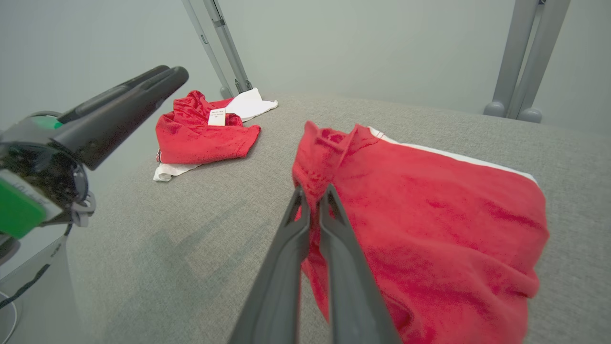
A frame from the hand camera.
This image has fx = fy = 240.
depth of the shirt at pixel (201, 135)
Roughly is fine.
about 37 cm
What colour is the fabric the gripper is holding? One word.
Red
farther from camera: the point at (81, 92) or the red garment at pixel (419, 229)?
the point at (81, 92)
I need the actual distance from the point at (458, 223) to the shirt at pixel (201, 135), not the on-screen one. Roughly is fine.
about 36 cm
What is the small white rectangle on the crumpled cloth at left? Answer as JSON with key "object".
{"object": "tag"}
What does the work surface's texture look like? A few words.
Fine grey speckles
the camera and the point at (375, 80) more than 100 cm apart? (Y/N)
N
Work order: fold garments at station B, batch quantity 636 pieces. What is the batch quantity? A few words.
636 pieces
